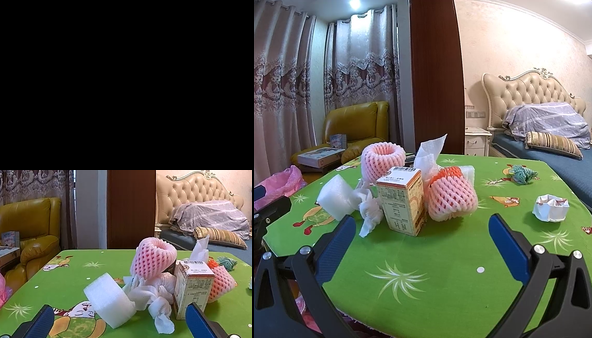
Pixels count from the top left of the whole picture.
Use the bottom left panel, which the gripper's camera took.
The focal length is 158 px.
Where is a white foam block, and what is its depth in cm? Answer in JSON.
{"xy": [110, 303], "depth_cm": 22.5}
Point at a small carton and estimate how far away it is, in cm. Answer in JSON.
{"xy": [193, 288], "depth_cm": 23.1}
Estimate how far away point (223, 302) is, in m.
0.303
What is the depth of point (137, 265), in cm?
28.2
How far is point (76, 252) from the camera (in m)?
0.653
